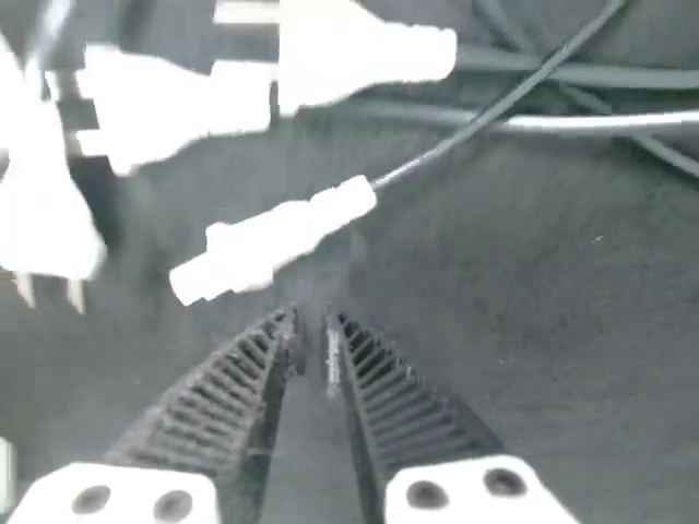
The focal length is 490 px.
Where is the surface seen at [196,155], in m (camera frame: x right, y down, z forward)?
(-0.038, -0.025, 0.127)

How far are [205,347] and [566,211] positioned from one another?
107 mm

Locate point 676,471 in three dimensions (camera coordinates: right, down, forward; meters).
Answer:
(0.104, 0.068, 0.155)

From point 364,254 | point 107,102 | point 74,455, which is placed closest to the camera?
point 107,102

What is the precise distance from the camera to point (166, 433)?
0.283 feet

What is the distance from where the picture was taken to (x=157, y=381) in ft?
0.490

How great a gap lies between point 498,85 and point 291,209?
5.8cm

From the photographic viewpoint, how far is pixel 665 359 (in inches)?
5.61

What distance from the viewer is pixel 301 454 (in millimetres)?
156

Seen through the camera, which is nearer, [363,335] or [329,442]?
[363,335]

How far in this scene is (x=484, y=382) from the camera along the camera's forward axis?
0.146m

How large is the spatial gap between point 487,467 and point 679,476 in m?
0.120

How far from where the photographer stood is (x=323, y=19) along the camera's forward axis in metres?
0.111

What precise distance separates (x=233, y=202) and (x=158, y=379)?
0.060 m

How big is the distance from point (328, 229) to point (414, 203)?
0.025 m

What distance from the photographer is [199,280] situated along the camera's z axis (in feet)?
0.404

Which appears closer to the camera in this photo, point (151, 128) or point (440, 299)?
point (151, 128)

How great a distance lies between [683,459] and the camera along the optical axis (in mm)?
153

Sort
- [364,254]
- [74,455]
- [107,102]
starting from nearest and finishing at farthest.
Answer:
[107,102] → [364,254] → [74,455]

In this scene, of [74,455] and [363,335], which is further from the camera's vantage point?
[74,455]

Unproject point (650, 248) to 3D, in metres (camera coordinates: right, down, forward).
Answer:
(0.081, -0.002, 0.132)

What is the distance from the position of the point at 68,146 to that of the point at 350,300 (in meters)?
0.084

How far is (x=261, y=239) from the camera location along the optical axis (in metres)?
0.117
